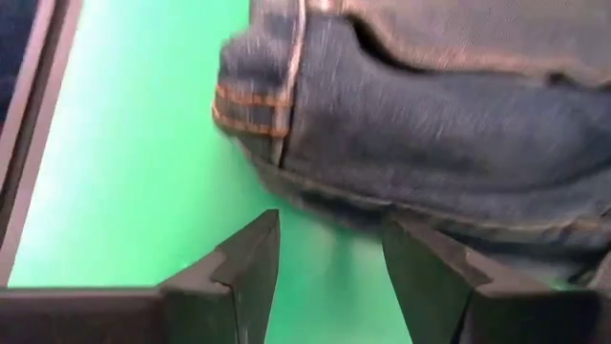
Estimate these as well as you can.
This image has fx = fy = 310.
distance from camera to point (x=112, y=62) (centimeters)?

14.8 cm.

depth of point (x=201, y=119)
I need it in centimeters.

14.6 cm.

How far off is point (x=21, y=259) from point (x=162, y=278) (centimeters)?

5.9 cm.

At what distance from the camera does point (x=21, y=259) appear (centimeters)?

12.9 cm.

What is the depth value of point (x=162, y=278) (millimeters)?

132 mm.

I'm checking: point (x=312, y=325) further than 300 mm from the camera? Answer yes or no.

No.

